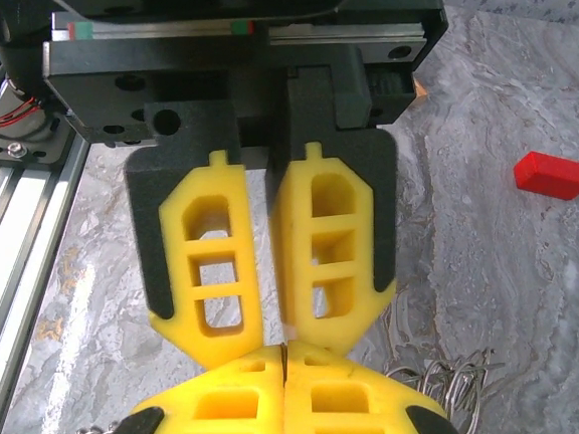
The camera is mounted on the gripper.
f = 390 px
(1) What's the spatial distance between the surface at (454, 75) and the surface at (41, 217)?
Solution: about 49 centimeters
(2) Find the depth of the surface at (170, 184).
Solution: about 9 centimeters
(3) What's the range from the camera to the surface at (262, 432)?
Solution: about 6 centimeters
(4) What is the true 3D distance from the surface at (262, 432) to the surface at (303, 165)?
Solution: about 6 centimeters
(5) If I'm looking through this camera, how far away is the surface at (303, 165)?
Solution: about 9 centimeters
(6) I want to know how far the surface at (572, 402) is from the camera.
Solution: about 31 centimeters
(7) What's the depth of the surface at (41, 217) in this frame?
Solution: about 31 centimeters
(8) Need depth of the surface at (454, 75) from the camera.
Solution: about 50 centimeters
